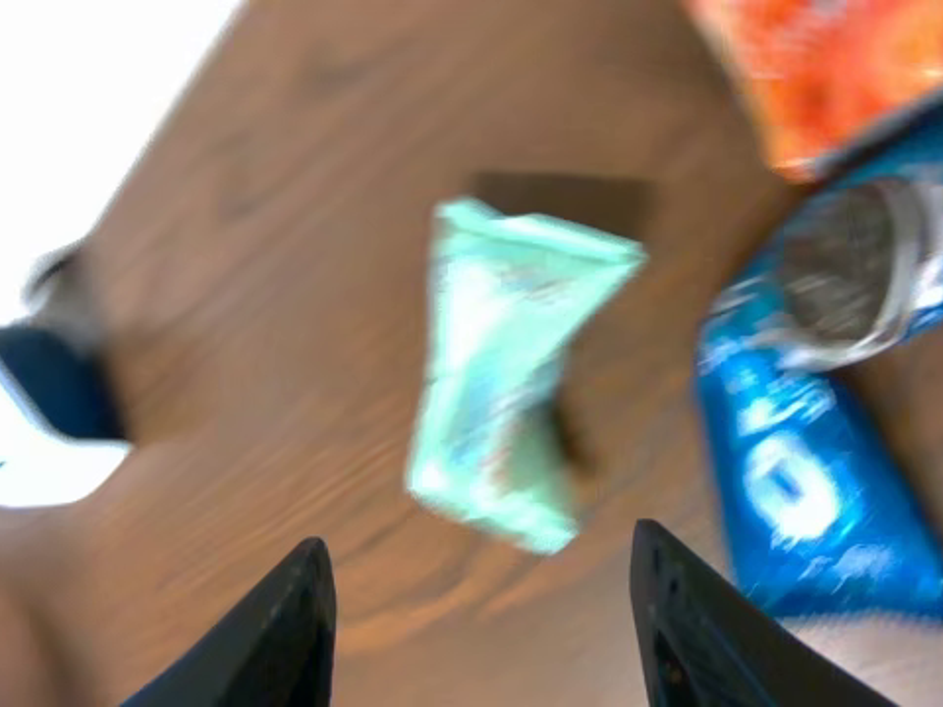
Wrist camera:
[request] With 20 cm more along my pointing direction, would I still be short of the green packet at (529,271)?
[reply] No
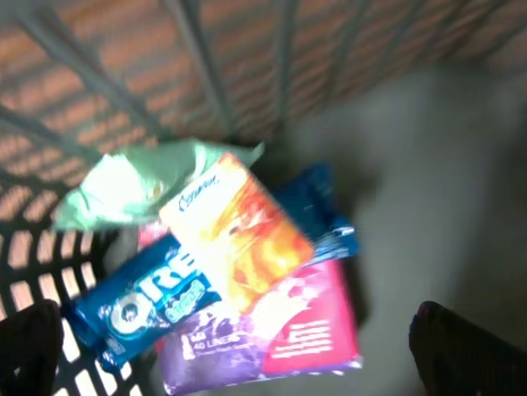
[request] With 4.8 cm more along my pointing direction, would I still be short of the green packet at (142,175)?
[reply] Yes
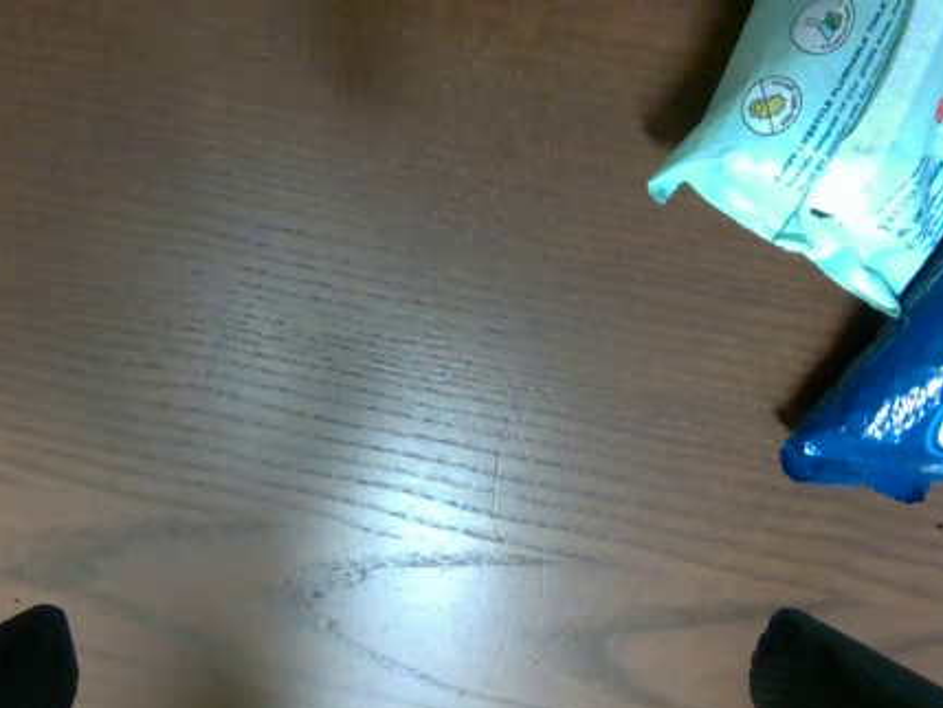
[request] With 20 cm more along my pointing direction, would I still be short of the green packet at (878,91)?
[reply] No
